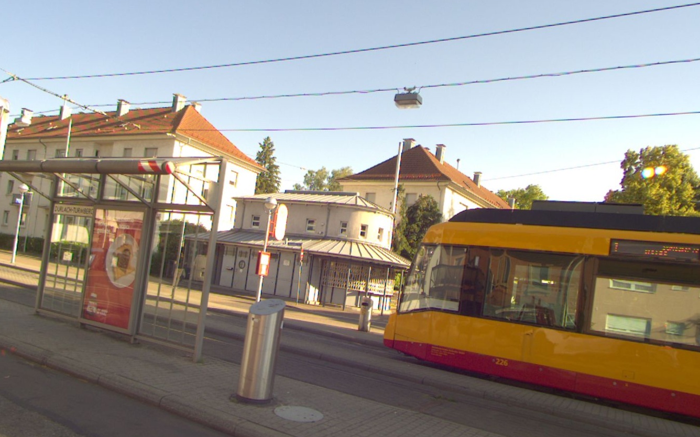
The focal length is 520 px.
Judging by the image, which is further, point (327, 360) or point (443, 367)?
point (443, 367)

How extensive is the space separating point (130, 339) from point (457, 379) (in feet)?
18.1

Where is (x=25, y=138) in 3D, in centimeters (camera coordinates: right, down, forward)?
(-3026, -718, 4737)

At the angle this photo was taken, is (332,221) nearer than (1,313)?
No

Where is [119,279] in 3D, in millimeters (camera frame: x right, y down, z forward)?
(-3547, 890, 7703)

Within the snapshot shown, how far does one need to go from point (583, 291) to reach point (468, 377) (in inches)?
97.1

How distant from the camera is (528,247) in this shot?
9542 mm

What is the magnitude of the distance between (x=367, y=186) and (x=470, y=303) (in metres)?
36.8

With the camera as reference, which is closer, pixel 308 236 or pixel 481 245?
pixel 481 245

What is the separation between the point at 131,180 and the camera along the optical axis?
8.10 meters

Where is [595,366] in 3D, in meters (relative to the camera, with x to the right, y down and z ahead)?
(4.08, 2.38, 8.68)

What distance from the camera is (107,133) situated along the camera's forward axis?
4279 cm

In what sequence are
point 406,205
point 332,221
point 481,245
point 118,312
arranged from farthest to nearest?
point 406,205
point 332,221
point 481,245
point 118,312

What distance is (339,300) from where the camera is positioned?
27.3m

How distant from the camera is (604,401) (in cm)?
880

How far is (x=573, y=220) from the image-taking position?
9382 mm

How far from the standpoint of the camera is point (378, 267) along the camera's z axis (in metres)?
28.1

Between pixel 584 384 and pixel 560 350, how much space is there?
65 cm

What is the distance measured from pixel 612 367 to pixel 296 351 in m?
5.43

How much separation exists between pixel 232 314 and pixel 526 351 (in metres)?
9.27

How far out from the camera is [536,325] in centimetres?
915

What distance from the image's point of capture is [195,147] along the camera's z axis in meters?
40.7

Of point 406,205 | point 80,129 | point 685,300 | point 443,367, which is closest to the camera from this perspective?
point 685,300
